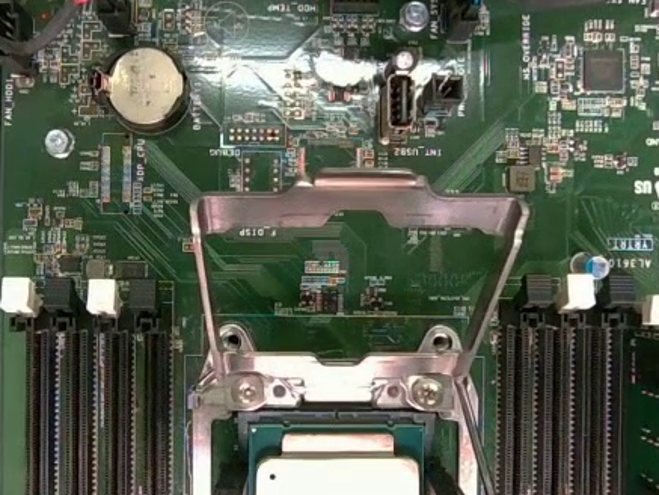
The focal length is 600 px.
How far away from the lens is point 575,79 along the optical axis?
16.7cm

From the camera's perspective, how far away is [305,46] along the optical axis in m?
0.163

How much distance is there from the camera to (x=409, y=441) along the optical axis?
6.07 inches

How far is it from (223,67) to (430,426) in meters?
0.110

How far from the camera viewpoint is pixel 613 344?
0.157 m

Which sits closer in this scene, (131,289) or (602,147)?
(131,289)

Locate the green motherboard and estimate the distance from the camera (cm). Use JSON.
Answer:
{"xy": [275, 129], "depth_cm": 16.1}

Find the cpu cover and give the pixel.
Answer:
(356, 196)

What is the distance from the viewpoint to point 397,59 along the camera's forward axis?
0.152m

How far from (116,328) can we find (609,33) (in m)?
0.153

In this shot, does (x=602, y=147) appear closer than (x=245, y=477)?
No

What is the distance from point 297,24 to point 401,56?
0.031 metres

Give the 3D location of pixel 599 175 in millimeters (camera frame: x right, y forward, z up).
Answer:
(73, 166, 19)

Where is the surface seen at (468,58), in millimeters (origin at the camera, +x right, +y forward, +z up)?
(37, 165, 51)

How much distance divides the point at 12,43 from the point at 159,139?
4.1cm

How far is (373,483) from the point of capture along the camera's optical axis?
14.8 centimetres

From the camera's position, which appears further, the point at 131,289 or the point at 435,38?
the point at 435,38

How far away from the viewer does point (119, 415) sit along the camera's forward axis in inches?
5.95

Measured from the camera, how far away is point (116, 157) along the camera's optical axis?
0.158 m
